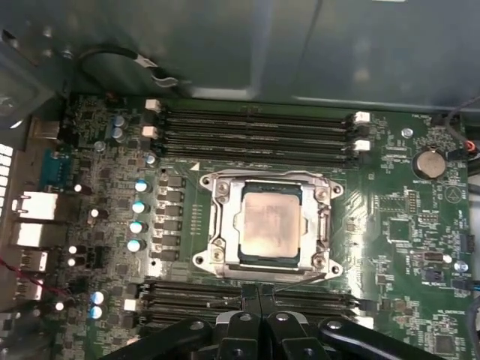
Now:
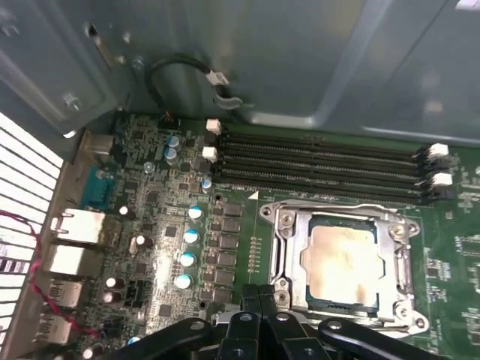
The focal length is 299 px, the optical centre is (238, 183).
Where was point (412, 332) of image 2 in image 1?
[327, 277]
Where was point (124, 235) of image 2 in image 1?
[83, 208]
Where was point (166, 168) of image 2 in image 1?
[115, 145]
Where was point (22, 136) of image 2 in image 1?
out of view
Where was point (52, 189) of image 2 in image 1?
[6, 176]
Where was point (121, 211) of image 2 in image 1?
[76, 189]
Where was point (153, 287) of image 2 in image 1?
[111, 251]
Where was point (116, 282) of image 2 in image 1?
[77, 249]
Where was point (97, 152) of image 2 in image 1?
[46, 138]
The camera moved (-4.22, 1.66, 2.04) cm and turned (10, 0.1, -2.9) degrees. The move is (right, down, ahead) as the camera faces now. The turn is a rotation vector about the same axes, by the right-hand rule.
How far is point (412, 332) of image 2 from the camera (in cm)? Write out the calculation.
Same point in image 1: (327, 277)
Lens distortion: small
Corrected for the turn = (327, 277) rotated by (-10, -0.1, 2.9) degrees = (327, 343)
Shift in x = 327 − 412 = -85 px
Pixels from centre = 327 − 238 = 89 px
Depth = (focal length × move right − pixels from centre × move ahead) / shift = (299 × (-4.22) − 89 × 2.04) / (-85) = (-1261.78 − 181.56) / (-85) = -1443.34 / (-85) = 17.0 cm
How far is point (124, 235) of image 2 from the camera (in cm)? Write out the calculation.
Same point in image 1: (83, 208)
Lens distortion: small
Corrected for the turn = (83, 208) rotated by (-10, -0.1, 2.9) degrees = (76, 254)
Shift in x = 76 − 124 = -48 px
Pixels from centre = 76 − 238 = -162 px
Depth = (focal length × move right − pixels from centre × move ahead) / shift = (299 × (-4.22) − (-162) × 2.04) / (-48) = (-1261.78 − (-330.48)) / (-48) = -931.3 / (-48) = 19.4 cm
